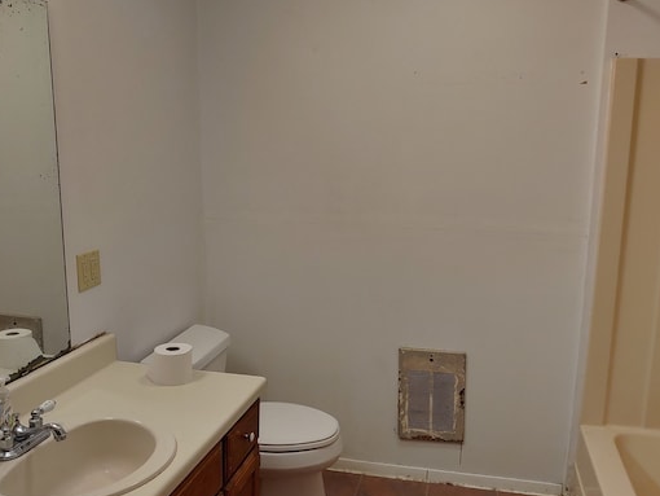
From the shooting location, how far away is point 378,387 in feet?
9.26

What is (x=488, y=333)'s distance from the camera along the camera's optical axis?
2666 millimetres

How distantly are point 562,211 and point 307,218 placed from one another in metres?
1.06

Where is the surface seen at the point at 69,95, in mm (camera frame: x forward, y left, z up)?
(1923, 782, 457)

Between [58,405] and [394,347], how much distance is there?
1.44 m

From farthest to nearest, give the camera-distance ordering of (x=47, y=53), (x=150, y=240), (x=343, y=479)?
(x=343, y=479)
(x=150, y=240)
(x=47, y=53)

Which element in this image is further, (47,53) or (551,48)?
(551,48)

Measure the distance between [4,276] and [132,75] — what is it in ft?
2.91

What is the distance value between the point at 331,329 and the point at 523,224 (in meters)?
0.94

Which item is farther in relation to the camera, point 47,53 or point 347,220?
point 347,220

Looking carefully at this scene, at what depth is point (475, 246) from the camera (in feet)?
8.58

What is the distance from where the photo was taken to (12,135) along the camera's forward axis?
67.2 inches

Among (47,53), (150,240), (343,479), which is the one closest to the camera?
(47,53)

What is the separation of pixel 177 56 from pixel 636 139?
1.80 m

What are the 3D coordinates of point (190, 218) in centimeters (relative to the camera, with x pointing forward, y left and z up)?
(275, 60, 13)

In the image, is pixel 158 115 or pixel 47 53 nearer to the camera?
pixel 47 53

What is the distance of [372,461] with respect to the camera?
2895 mm

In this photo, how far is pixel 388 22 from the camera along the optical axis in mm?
2556

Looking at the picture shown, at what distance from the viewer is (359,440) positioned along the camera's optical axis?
2894mm

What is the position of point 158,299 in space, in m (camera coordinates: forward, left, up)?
(2.49, 0.67, -0.20)

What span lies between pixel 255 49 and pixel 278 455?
1.65 m

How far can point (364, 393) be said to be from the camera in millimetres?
2846

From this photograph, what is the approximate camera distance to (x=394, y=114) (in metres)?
2.60
